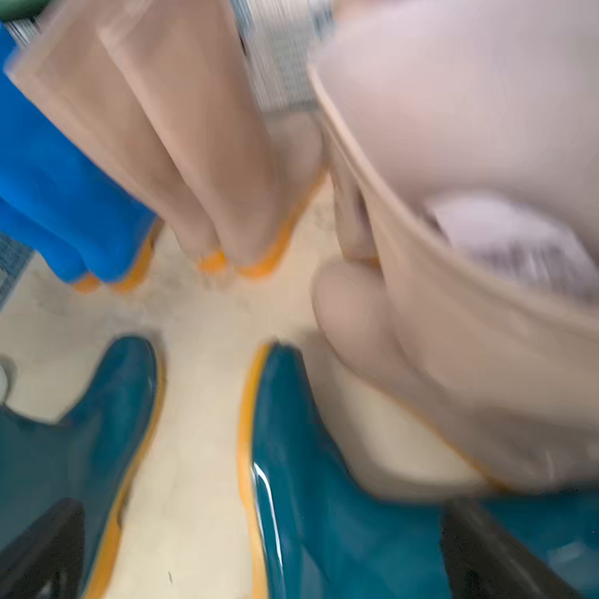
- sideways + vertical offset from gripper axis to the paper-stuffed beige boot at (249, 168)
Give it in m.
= left 0.017, up 0.031
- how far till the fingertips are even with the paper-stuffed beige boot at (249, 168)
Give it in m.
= 0.329
